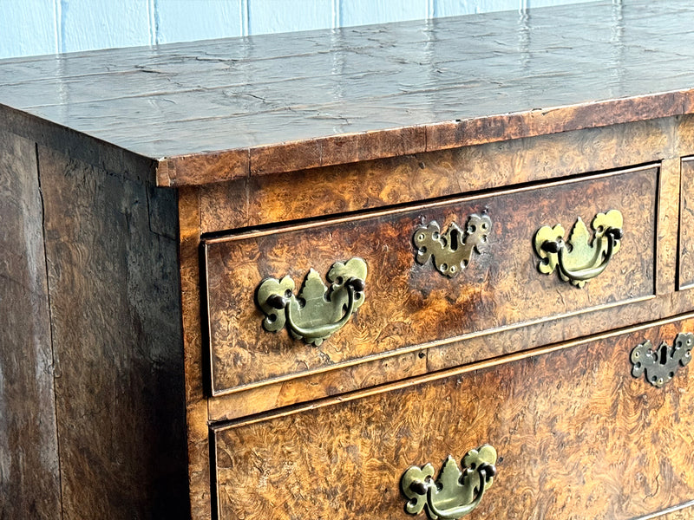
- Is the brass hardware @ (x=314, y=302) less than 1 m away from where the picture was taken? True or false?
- False
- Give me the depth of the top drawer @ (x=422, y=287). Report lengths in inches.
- About 58.3 in from the camera.
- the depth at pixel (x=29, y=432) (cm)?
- Around 164.4 cm.
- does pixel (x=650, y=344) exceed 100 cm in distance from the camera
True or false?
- True
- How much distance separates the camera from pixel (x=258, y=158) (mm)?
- Close to 1343 mm.
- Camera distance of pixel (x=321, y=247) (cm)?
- Around 141.9 cm.
